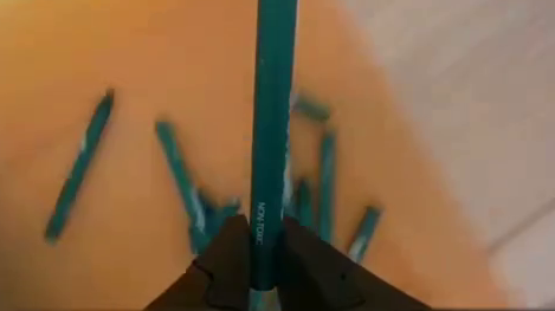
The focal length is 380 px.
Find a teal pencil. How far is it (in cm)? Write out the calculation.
Location: (90, 140)
Edges: (49, 242), (111, 88)
Size in pixels = √((111 − 49)² + (242 − 88)²) = 166 px
Actual size ≈ 9.2 cm
Distance from the camera = focal length × actual size / size in pixels = 380 × 9.2 / 166 = 21.1 cm
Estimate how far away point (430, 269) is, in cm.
21.3
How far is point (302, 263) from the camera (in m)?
0.08
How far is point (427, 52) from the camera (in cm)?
20.5
